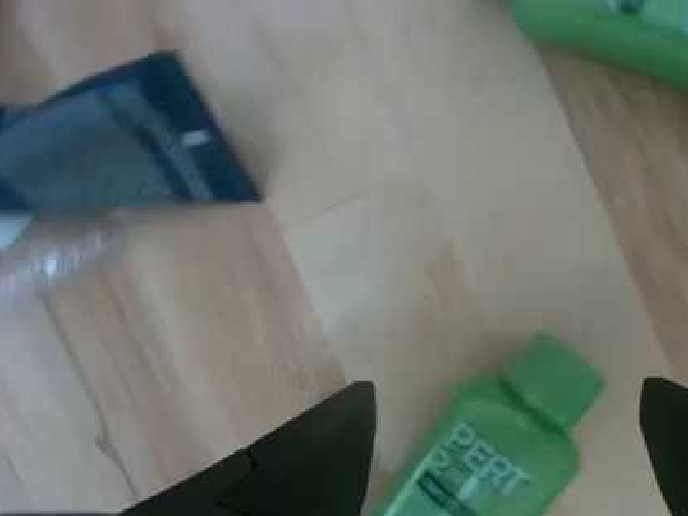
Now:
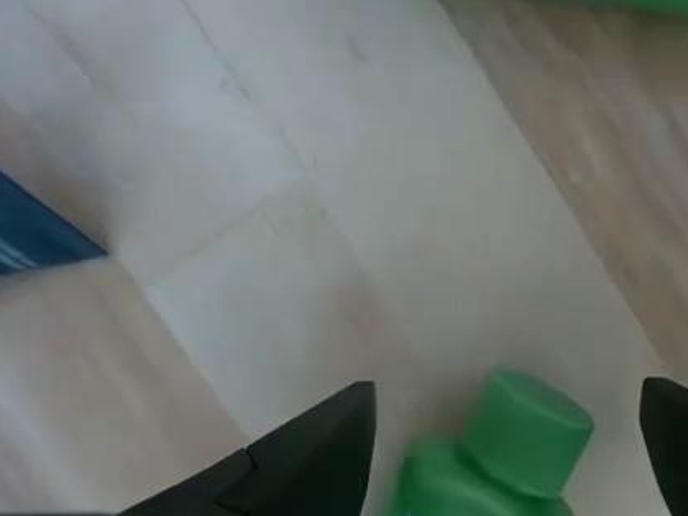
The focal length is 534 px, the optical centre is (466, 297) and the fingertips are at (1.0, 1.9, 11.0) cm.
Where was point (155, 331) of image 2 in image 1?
[285, 267]
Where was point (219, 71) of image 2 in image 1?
[370, 83]
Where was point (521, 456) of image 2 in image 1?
[551, 392]
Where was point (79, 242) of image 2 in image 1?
[243, 187]
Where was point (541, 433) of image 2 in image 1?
[568, 378]
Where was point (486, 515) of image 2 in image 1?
[518, 430]
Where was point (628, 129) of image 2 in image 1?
[664, 176]
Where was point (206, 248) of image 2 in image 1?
[334, 211]
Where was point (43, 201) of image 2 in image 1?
[235, 154]
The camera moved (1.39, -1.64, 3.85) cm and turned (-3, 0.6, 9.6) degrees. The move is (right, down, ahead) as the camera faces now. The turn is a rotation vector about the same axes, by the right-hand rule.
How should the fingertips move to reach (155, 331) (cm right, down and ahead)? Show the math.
Match in image 1: (285, 267)
Lens distortion: small
With the camera's turn undone = (285, 267) rotated by (3, -0.6, -9.6) degrees = (273, 270)
Disparity in x = 273 - 155 = 118 px
Pixels from centre = 273 - 466 = -193 px
Depth = (focal length * move right - pixels from centre * move ahead) / disparity = (534 * 1.39 - (-193) * 3.85) / 118 = (742.26 - (-743.05)) / 118 = 1485.31 / 118 = 12.6 cm
Right of the camera = (x - centre x) * depth / focal length = (155 - 466) * 12.6 / 534 = -7.3 cm
Down from the camera = (y - centre y) * depth / focal length = (331 - 297) * 12.6 / 534 = 0.8 cm
Offset = (right, down, depth) - fingertips = (-7.3, 0.8, 12.6) - (1.0, 1.9, 11.0) = (-8.3, -1.1, 1.6) cm
Is that point where the fingertips would close? no
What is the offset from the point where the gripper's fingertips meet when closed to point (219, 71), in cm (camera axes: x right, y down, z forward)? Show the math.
Match in image 1: (370, 83)
Lens distortion: small
With the camera's turn undone = (370, 83) rotated by (3, -0.6, -9.6) degrees = (324, 70)
Disparity in x = 324 - 219 = 105 px
Pixels from centre = 324 - 466 = -142 px
Depth = (focal length * move right - pixels from centre * move ahead) / disparity = (534 * 1.39 - (-142) * 3.85) / 105 = (742.26 - (-546.7)) / 105 = 1288.96 / 105 = 12.3 cm
Right of the camera = (x - centre x) * depth / focal length = (219 - 466) * 12.3 / 534 = -5.7 cm
Down from the camera = (y - centre y) * depth / focal length = (71 - 297) * 12.3 / 534 = -5.2 cm
Offset = (right, down, depth) - fingertips = (-5.7, -5.2, 12.3) - (1.0, 1.9, 11.0) = (-6.7, -7.1, 1.3) cm
Is that point where the fingertips would close? no
